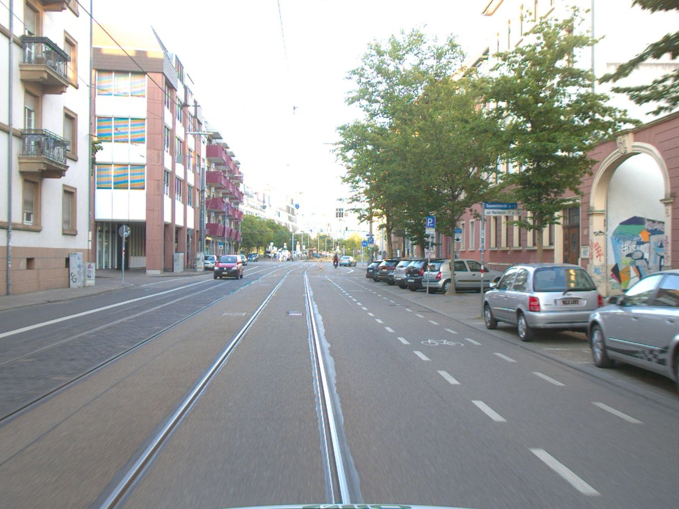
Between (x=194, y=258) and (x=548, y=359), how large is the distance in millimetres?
60187

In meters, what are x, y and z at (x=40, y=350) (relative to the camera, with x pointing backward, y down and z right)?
(-11.11, 1.50, -4.90)

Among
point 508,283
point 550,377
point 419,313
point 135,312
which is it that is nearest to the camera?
point 550,377

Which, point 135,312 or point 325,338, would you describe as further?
point 135,312

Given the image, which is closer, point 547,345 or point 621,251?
point 547,345

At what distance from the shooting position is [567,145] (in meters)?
15.7

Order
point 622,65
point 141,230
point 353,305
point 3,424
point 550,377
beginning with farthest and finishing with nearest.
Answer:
point 141,230 → point 353,305 → point 550,377 → point 622,65 → point 3,424

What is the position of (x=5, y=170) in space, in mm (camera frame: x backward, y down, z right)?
(-23361, -2772, -11550)

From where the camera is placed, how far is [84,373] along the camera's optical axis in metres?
8.92

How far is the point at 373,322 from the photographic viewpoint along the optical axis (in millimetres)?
16454

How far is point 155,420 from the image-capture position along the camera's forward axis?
6.35m

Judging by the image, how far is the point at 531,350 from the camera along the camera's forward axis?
12031 mm

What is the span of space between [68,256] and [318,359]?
23.0m

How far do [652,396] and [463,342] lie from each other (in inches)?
195

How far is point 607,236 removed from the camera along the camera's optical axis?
26.0 metres

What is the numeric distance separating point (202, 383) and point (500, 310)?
8.55 m

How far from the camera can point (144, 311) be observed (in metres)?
18.8

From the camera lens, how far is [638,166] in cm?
2637

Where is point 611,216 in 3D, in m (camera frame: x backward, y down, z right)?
(-26.35, -1.37, 10.36)

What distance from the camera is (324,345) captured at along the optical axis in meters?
11.4

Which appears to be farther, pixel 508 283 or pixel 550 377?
pixel 508 283

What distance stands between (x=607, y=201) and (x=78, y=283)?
2219 cm

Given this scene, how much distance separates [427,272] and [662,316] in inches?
839
